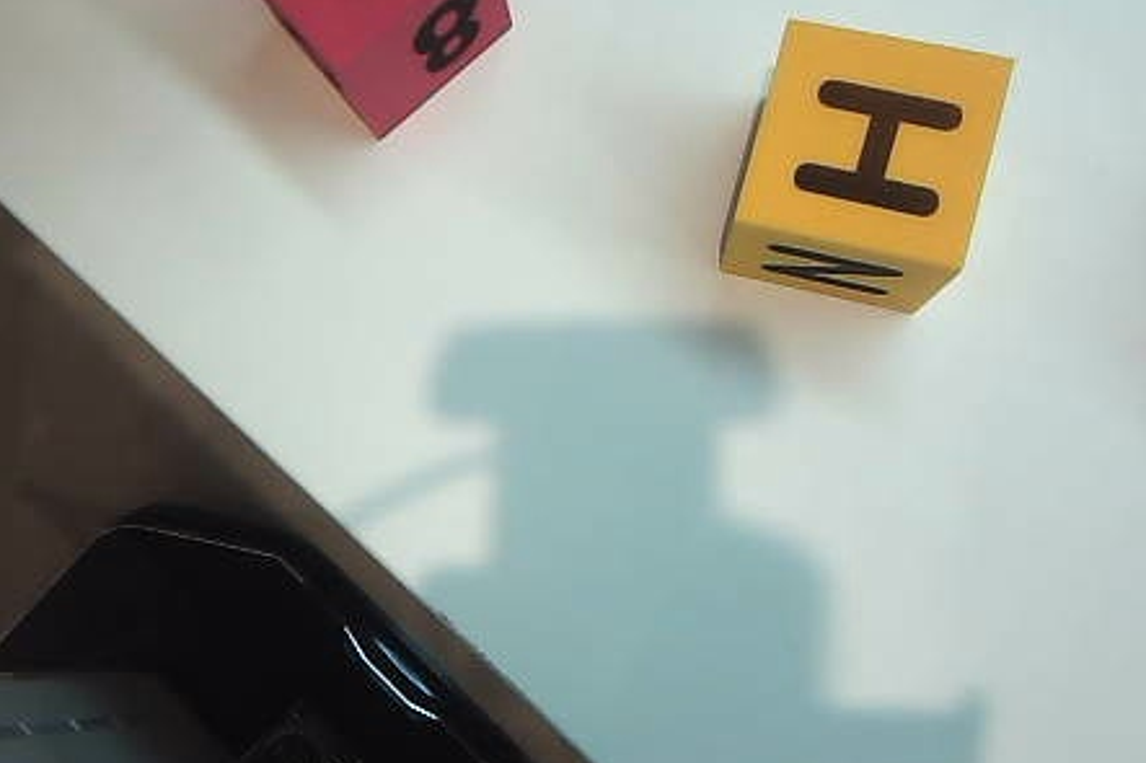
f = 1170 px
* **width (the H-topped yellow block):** 4.8 cm
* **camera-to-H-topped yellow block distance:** 26.1 cm
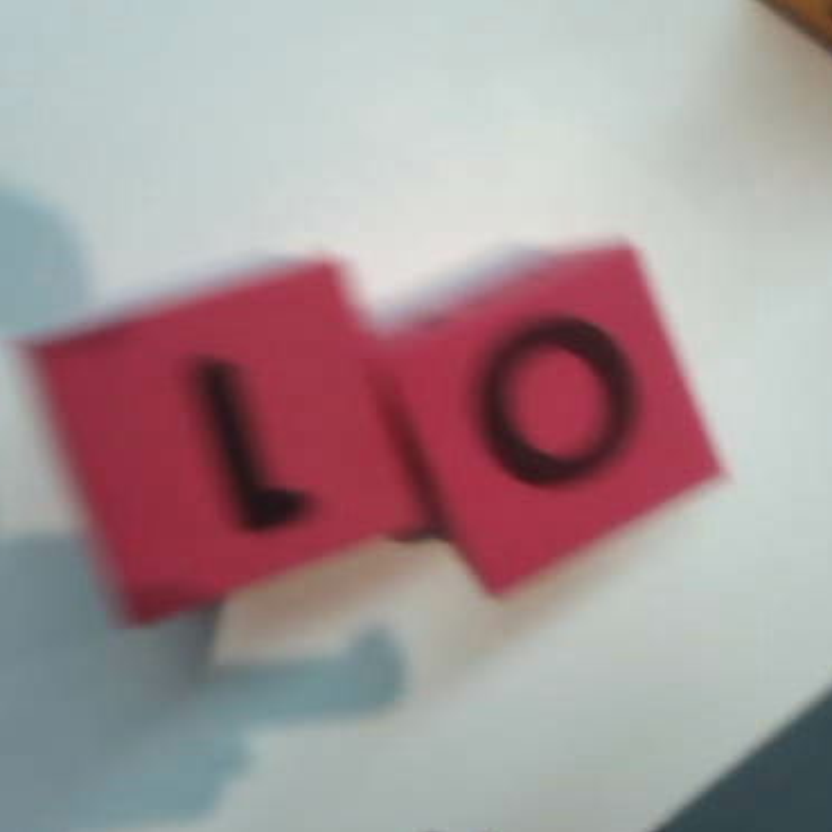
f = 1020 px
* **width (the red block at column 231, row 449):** 5.0 cm
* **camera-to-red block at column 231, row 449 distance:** 17.5 cm
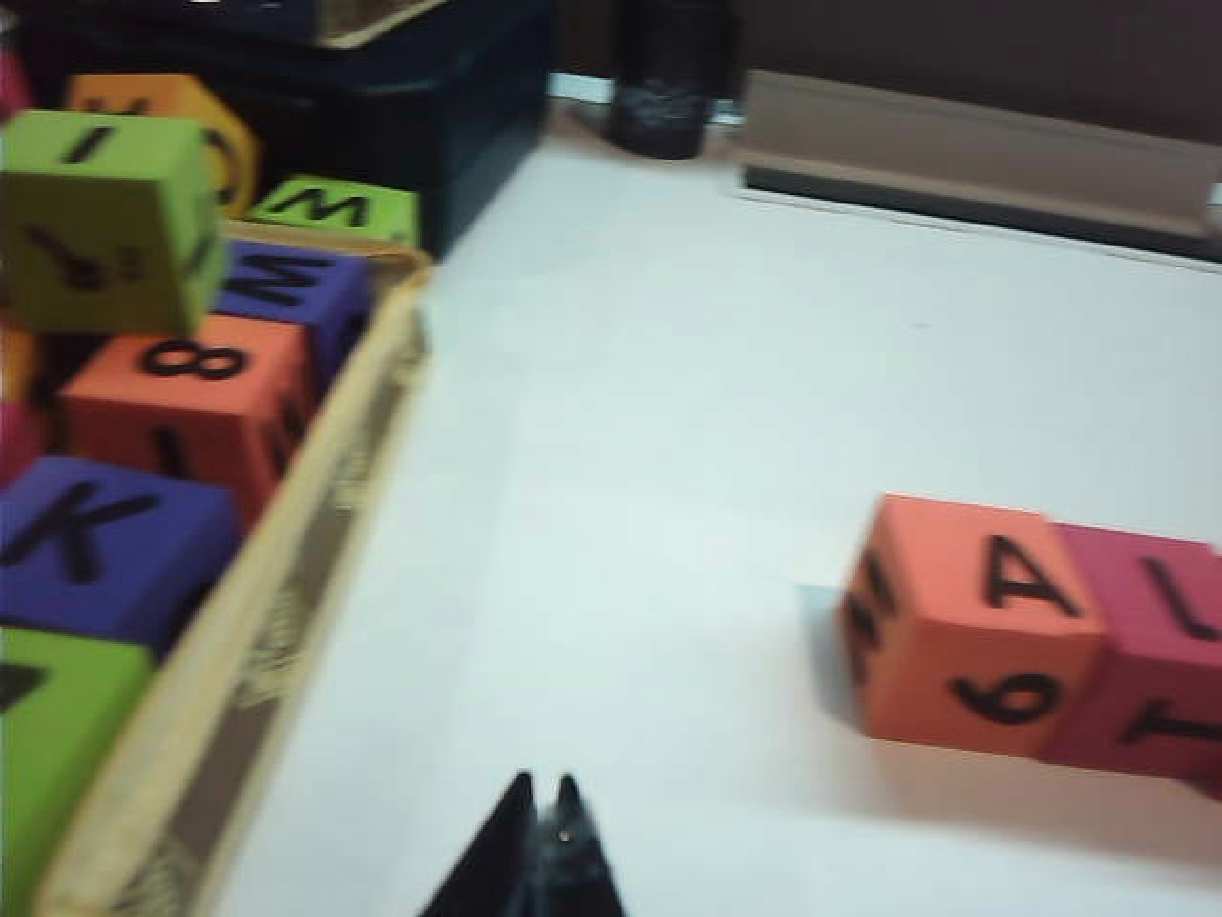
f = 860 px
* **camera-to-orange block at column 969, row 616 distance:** 22.7 cm
